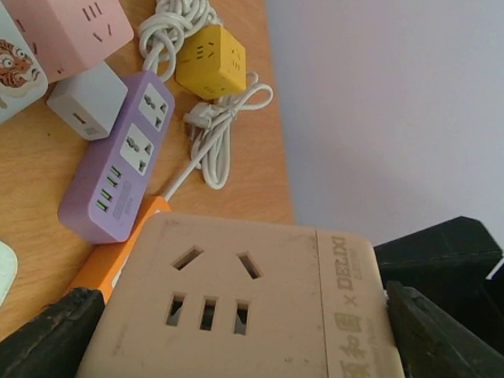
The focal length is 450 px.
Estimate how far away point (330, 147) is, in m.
0.79
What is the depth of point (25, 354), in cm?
6.5
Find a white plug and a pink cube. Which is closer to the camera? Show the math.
White plug: at (88, 99), depth ≈ 33.7 cm
Pink cube: at (63, 6), depth ≈ 24.7 cm
Depths: 24.7 < 33.7
Closer: pink cube
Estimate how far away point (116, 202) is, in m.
0.34
